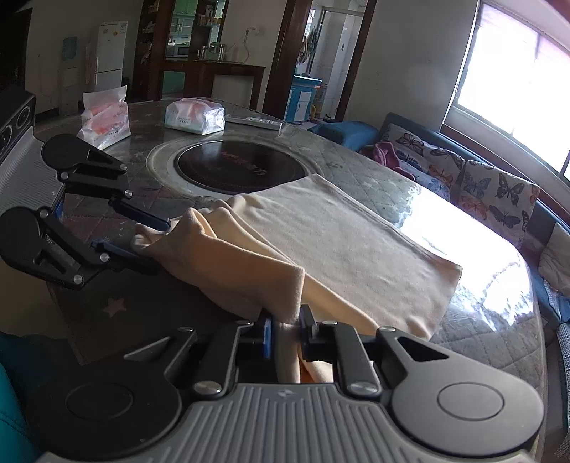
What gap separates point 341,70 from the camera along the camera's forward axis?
3.609 meters

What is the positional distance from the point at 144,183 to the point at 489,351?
1.657 ft

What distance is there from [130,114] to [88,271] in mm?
660

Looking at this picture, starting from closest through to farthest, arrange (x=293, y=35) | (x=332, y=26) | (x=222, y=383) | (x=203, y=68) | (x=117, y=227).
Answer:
1. (x=222, y=383)
2. (x=117, y=227)
3. (x=203, y=68)
4. (x=293, y=35)
5. (x=332, y=26)

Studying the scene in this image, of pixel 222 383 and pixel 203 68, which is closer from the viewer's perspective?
pixel 222 383

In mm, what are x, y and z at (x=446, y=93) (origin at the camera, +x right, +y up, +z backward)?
(1185, 1125, -1436)

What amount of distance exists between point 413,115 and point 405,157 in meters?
0.461

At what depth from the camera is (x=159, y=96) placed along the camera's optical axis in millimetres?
2969

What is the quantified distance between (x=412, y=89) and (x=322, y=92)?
2437 mm

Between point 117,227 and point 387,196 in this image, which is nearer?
point 117,227

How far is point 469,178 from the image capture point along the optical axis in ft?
4.672

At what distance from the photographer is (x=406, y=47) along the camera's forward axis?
1.415m

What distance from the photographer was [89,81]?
252.0 cm

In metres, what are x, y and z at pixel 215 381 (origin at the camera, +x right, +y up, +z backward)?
(-0.018, -0.035, -0.061)

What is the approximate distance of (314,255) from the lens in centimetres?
28.8

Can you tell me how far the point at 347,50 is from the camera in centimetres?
334.4

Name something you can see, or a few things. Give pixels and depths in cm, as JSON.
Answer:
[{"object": "butterfly-print sofa", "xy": [481, 185], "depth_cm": 138.2}, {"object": "remote", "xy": [257, 123], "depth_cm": 64.0}, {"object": "dark round hotplate", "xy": [242, 167], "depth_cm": 43.6}]

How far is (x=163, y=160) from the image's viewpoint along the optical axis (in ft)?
1.328
